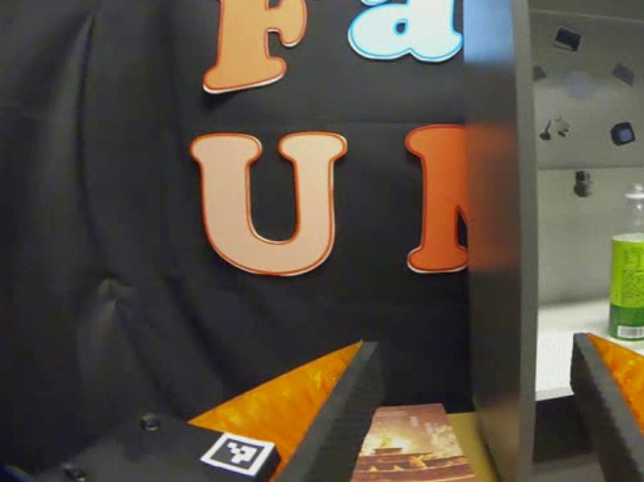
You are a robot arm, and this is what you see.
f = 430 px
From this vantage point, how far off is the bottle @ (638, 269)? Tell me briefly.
343 mm from the camera.
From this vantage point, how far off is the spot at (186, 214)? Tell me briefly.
845 mm from the camera.
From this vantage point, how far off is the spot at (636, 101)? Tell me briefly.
490 mm from the camera.
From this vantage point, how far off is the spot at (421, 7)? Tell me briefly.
700 mm from the camera.
